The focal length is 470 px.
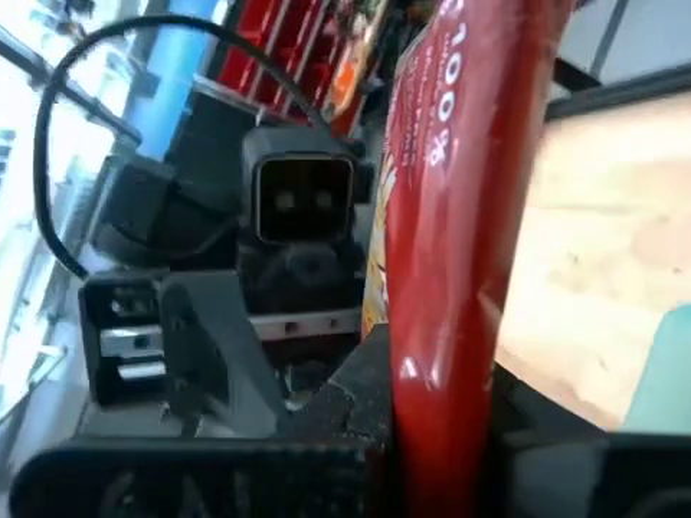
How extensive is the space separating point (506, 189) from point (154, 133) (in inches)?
179.76

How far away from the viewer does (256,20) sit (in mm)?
3649

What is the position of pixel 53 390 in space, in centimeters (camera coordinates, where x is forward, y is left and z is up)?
(450.3, 280.6, -126.9)

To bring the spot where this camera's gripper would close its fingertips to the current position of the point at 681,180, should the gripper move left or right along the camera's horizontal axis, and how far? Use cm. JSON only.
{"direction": "right", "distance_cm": 28.1}

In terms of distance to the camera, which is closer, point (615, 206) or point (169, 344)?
point (169, 344)

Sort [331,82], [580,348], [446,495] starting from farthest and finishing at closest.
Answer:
[331,82]
[580,348]
[446,495]

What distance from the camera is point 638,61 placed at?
5.416 feet

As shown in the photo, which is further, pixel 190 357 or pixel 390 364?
pixel 190 357

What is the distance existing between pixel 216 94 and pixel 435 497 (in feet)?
14.129

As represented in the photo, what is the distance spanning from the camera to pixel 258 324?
0.668 feet

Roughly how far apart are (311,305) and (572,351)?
1.120 ft

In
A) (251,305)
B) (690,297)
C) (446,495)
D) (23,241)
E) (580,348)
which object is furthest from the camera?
(23,241)

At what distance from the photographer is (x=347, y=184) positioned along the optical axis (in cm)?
21.5

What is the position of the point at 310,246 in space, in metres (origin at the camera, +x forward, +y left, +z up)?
(0.220, 0.016, 0.006)

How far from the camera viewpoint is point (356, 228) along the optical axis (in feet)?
0.741

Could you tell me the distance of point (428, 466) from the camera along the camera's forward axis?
0.063 meters

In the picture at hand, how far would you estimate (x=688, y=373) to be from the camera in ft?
1.009

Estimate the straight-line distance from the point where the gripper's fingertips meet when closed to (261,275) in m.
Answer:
0.113

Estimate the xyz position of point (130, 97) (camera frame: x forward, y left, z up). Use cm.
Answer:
(409.1, 187.4, 141.1)

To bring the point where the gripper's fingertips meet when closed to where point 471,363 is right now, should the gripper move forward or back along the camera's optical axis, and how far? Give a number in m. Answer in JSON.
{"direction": "back", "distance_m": 0.048}

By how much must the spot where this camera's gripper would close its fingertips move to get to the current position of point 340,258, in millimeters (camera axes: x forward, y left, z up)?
(113, 15, 20)

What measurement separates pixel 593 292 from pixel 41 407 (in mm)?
5279

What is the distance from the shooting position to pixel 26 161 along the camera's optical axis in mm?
3544

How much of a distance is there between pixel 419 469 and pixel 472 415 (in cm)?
1.1

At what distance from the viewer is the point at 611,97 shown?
496 mm

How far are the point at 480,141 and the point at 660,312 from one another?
1.328 feet
